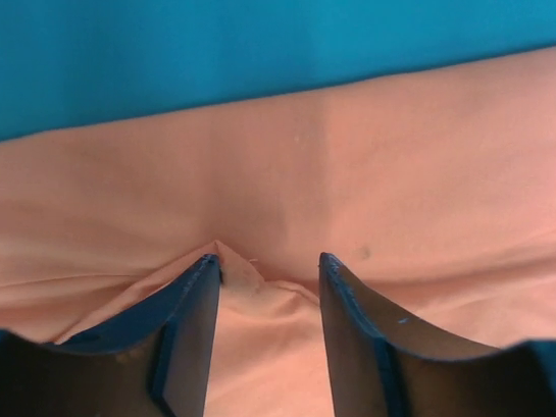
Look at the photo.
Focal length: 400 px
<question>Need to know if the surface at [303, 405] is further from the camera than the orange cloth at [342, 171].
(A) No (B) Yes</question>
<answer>(B)</answer>
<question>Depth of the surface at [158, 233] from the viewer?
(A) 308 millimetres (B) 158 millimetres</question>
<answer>(B)</answer>
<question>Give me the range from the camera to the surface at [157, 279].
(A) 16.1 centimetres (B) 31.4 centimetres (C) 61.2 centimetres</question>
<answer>(A)</answer>
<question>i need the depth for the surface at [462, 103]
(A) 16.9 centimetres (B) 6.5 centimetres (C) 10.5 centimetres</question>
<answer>(A)</answer>
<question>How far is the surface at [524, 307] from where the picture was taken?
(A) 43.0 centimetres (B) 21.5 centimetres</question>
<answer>(B)</answer>
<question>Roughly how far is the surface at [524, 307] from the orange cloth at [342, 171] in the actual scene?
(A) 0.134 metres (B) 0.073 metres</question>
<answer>(A)</answer>
